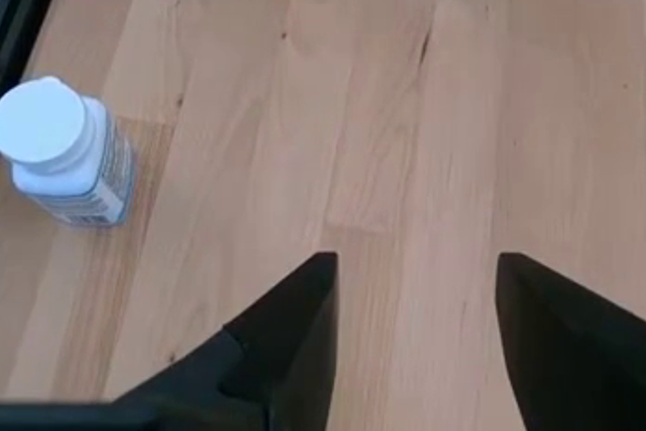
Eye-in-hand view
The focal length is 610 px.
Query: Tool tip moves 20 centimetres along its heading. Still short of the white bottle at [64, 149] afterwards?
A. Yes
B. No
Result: B.
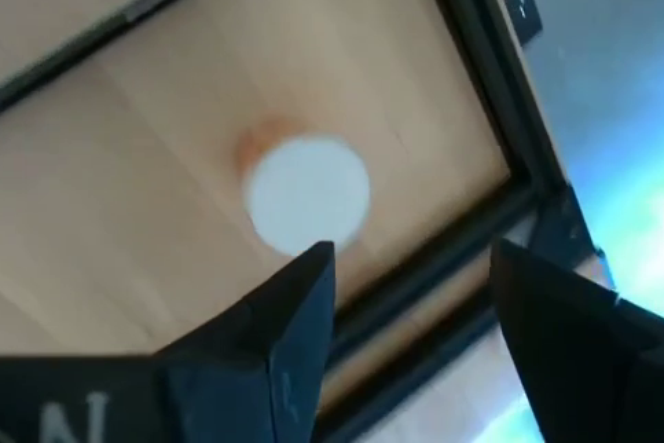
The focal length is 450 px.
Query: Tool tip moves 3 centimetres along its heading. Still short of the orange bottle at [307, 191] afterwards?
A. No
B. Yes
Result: B.
